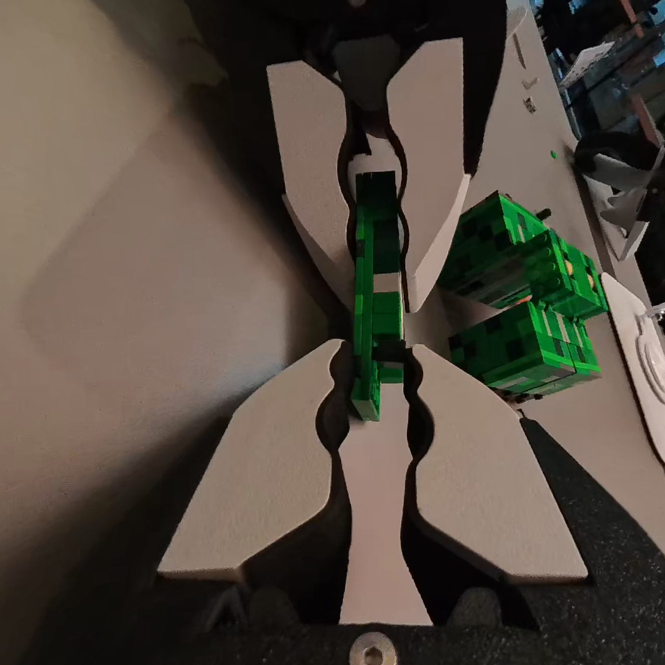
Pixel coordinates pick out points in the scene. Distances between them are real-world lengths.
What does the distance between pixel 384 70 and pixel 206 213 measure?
0.089 metres

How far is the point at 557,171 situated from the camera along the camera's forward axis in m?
0.490

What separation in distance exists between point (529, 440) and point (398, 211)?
0.353 ft

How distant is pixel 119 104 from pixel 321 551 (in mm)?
160

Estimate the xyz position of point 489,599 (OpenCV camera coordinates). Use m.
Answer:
(0.023, 0.039, 0.052)

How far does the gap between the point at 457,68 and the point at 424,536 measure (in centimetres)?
14.8

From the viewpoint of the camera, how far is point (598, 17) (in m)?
2.746

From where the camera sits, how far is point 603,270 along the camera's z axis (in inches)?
18.42

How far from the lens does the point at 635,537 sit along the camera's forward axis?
0.059 metres

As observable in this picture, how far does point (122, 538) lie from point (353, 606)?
0.300 feet

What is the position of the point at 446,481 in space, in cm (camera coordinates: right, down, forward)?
(2.2, 2.9, 7.3)

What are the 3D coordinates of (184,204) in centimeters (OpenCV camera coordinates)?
(-5.0, -4.3, 15.5)

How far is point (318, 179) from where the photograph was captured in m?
0.160

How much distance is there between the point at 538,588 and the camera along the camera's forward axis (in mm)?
54

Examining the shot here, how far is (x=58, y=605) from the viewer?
0.296 feet

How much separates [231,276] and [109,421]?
6.4 cm

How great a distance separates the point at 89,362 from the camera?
116 millimetres

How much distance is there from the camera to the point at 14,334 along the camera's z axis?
110mm
